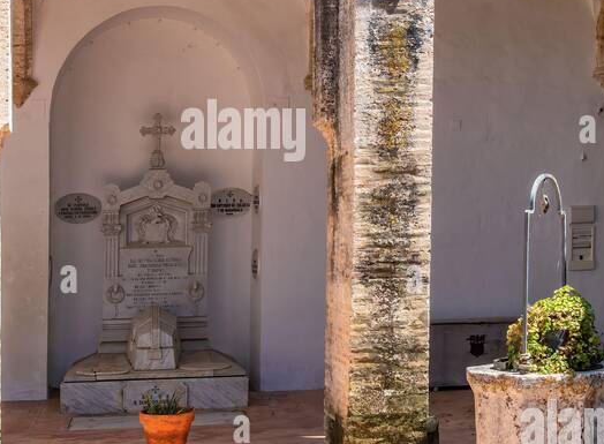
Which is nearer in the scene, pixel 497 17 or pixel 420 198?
pixel 420 198

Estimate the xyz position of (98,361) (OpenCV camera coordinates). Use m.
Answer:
(-2.10, 1.44, 12.08)

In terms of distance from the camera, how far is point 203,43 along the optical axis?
43.9 ft

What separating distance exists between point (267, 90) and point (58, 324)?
3.47m

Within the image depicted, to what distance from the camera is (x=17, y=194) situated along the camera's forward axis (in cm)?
1207

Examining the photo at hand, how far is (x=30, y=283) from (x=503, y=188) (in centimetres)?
522

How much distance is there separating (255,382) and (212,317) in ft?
3.07

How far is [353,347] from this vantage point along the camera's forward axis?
28.3 ft

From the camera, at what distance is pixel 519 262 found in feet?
43.1

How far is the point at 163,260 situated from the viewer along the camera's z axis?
42.7ft

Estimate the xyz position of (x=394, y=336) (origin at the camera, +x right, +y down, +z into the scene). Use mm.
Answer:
(676, 835, 8686)

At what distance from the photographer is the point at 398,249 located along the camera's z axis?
8.64m

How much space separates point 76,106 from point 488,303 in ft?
16.7

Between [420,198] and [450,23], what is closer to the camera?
[420,198]

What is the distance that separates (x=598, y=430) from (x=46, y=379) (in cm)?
699

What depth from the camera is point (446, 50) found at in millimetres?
12902

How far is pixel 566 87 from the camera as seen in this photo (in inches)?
509

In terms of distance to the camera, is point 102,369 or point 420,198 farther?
point 102,369

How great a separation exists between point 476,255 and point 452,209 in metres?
0.57

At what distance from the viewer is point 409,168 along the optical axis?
28.2 feet

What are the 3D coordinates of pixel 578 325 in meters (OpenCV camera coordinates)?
(1.60, 0.60, 6.92)
